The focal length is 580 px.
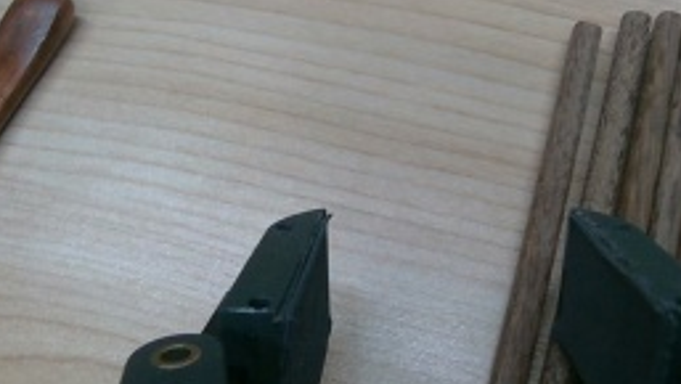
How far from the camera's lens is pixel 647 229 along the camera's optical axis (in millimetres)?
115

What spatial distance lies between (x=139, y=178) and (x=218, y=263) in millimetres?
30

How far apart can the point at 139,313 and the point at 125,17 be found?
0.084 meters

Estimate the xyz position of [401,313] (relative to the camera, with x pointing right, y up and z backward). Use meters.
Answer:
(0.013, -0.025, -0.116)

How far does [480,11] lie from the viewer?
6.00 inches

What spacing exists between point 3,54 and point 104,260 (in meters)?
0.062

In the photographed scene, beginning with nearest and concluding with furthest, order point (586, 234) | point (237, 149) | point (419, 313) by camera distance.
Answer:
point (586, 234)
point (419, 313)
point (237, 149)

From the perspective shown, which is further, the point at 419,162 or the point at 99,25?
the point at 99,25

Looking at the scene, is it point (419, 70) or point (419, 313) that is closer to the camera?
point (419, 313)

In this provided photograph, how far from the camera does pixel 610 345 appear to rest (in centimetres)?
7.5

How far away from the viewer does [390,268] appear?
121 millimetres

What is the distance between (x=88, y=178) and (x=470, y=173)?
0.286 feet

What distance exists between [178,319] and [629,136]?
4.17 inches

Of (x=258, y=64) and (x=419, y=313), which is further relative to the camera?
(x=258, y=64)

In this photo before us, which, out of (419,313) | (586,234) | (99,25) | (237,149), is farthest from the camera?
(99,25)

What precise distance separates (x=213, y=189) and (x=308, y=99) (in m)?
0.032

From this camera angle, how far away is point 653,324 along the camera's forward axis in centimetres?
6.5

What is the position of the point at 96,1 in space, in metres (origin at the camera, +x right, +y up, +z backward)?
(-0.066, 0.052, -0.165)

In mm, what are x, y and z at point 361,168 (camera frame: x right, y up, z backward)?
(5, 5, -133)

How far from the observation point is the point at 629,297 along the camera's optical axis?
7.0 centimetres

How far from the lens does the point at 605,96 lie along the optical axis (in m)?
0.131

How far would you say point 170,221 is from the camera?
13.1 cm

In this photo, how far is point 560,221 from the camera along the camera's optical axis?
0.392 ft
